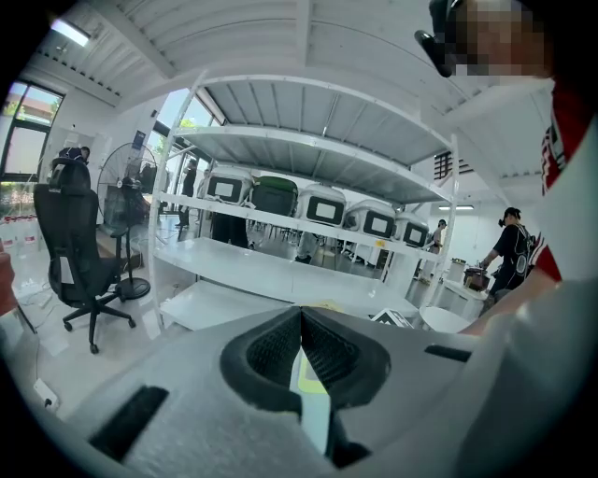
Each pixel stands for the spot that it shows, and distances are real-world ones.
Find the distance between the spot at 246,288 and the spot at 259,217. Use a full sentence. The estimated distance from the spot at 259,217 to the spot at 246,288 is 0.396 meters.
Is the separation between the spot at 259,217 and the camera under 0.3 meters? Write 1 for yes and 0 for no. 0
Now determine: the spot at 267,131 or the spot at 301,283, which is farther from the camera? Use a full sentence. Of the spot at 267,131 and the spot at 301,283, the one sitting further away is the spot at 301,283.
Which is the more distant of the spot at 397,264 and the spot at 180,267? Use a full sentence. Out of the spot at 397,264 and the spot at 180,267, the one further from the camera is the spot at 397,264.
